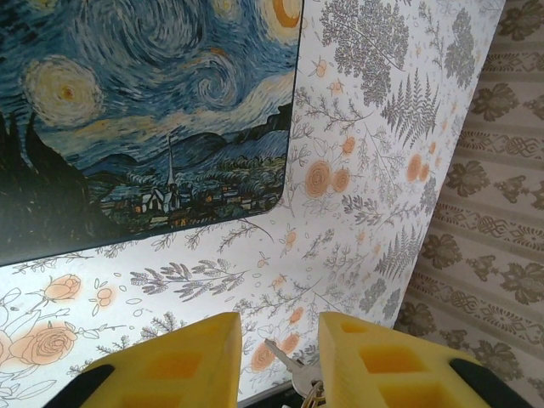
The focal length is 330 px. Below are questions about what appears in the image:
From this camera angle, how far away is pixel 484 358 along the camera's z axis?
1.804ft

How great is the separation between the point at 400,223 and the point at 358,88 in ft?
0.807

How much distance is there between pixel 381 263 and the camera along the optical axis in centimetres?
50.1

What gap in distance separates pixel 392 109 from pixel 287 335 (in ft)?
0.973

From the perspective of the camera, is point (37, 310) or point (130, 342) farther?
point (130, 342)

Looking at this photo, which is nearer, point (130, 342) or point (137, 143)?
point (137, 143)

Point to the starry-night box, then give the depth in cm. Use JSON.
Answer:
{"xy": [153, 110], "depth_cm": 13.5}

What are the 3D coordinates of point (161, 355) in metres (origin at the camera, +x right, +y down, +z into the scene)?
(-0.024, 0.032, 0.070)

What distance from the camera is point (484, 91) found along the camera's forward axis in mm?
595

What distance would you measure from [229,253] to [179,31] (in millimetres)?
191

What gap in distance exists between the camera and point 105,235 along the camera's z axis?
0.449ft

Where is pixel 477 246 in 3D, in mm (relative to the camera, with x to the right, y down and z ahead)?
(355, 74, 576)

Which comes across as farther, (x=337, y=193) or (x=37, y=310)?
(x=337, y=193)

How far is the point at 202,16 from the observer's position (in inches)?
5.41

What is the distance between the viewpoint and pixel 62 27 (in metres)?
0.108

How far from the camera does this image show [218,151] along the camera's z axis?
0.162 metres

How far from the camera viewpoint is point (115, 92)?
124mm

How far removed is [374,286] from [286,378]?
193 millimetres
